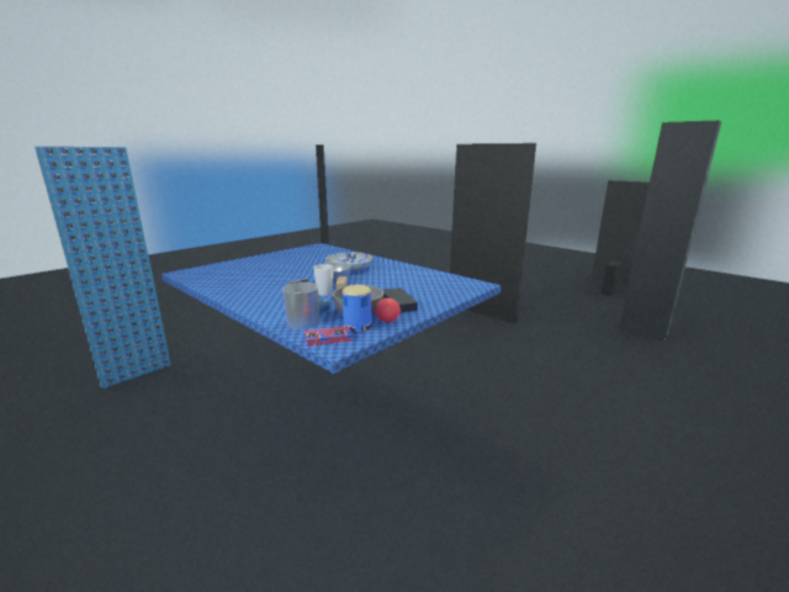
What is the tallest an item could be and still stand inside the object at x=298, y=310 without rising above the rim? 3.9 inches.
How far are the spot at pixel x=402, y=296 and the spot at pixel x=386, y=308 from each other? 6.6 inches.
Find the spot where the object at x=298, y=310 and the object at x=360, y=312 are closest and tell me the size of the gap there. 2.9 inches.
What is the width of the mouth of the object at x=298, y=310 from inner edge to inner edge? 3.5 inches.
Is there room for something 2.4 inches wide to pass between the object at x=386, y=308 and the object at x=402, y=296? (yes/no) No.
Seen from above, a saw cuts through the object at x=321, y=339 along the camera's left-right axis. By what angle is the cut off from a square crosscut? 75°.
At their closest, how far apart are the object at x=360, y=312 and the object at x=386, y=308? 0.8 inches.
